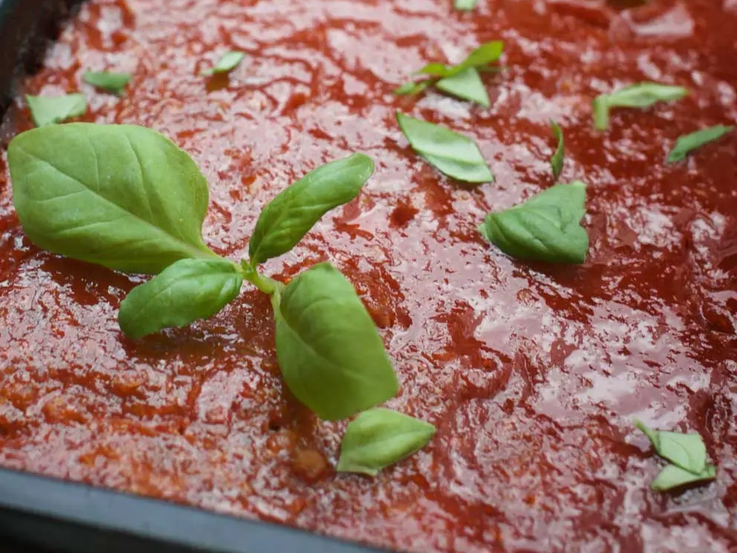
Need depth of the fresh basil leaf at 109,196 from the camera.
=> 0.417 m
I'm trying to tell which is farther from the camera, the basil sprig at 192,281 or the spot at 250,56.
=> the spot at 250,56
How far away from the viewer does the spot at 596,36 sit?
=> 0.502 m
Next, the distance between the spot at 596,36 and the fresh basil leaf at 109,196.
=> 0.135 m
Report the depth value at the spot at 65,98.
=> 0.472 m
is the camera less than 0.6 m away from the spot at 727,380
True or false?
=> true
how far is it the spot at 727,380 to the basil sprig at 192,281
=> 0.102 m
